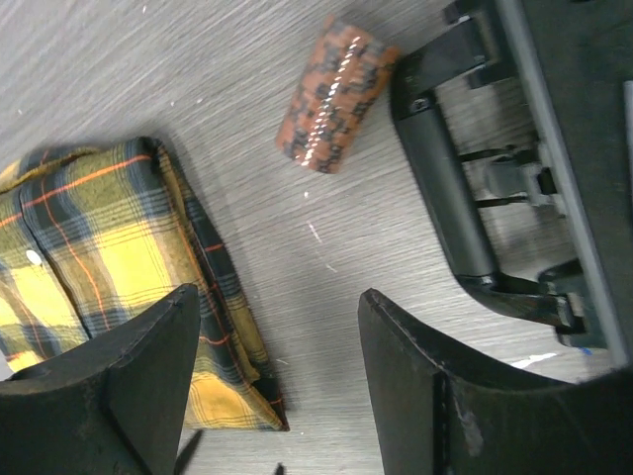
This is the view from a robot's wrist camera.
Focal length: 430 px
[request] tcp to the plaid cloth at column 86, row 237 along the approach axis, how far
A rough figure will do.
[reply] 12 centimetres.
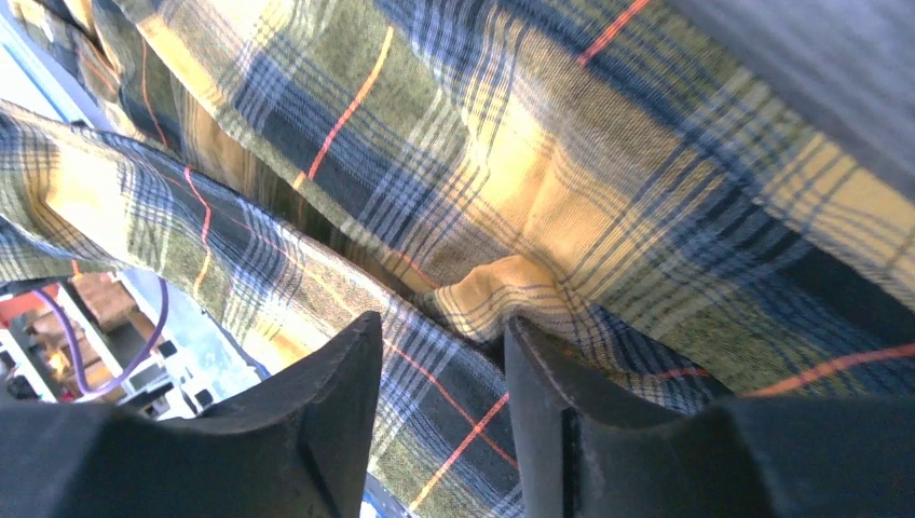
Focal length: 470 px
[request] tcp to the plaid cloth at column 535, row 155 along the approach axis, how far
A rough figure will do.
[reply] 1 centimetre.
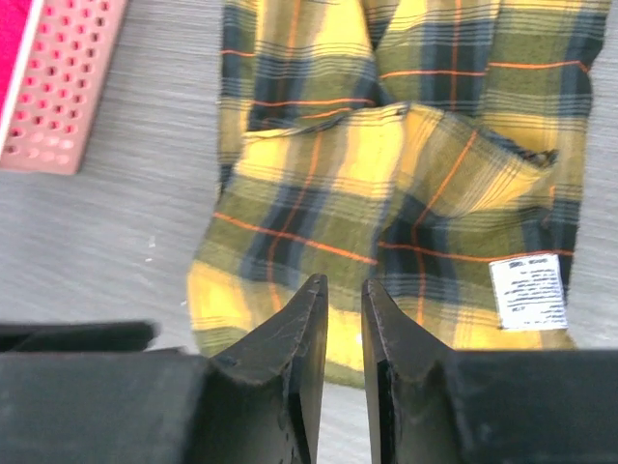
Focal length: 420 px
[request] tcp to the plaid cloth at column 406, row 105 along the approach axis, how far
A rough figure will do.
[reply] 14 centimetres.
